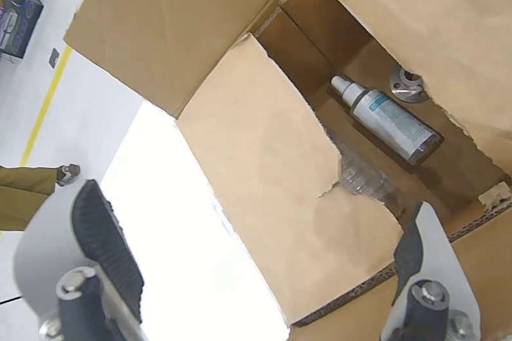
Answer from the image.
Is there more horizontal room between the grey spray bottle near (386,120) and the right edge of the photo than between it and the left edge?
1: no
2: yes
1
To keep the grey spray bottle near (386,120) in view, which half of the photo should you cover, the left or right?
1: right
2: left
2
